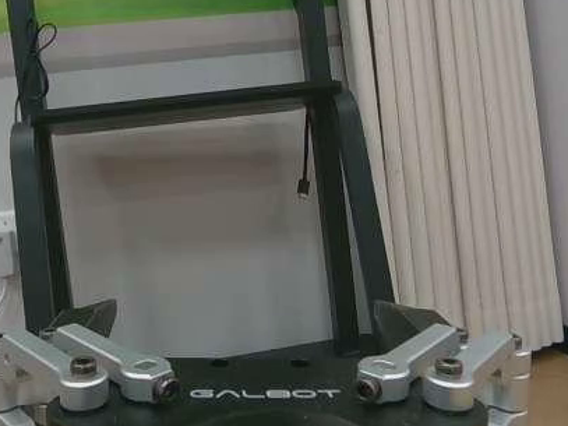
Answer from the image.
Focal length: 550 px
What is the depth value of the black TV stand at column 186, row 113? Tell me briefly.

The depth is 862 mm.

distance camera the surface at column 434, row 245
Tell me briefly.

Somewhere near 1094 mm.

Compute the norm of the vector from the black TV stand at column 186, row 113 to the surface at column 311, row 145. Tell me briefly.

That's roughly 339 mm.

Work out how far the surface at column 194, row 137 is from the camera's viewpoint. Tell me briefly.

1094 mm from the camera.

Distance of the surface at column 229, row 57 from the lens? Tell me briefly.

It's about 1102 mm away.

How far back from the lens is the surface at column 466, row 168? Tell me briefly.

1104 mm from the camera.

